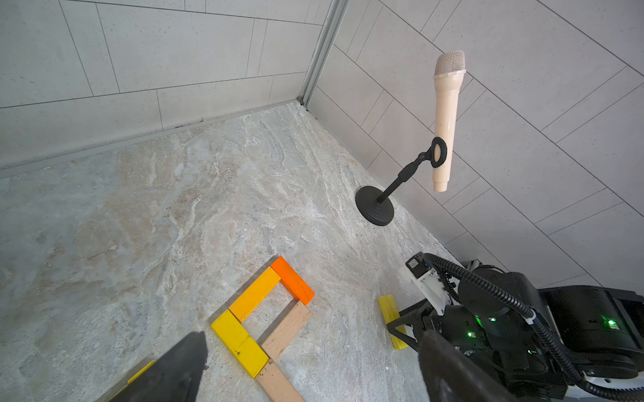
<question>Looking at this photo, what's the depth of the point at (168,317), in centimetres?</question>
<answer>30.7 cm</answer>
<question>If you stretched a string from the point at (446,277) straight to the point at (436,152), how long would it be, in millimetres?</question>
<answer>227 mm</answer>
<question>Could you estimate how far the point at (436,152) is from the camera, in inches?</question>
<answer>17.3 in</answer>
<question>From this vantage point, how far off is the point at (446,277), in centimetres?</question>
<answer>34.2 cm</answer>
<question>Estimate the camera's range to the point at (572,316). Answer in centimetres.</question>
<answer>25.9 cm</answer>
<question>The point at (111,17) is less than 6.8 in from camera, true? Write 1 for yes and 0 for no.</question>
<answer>0</answer>
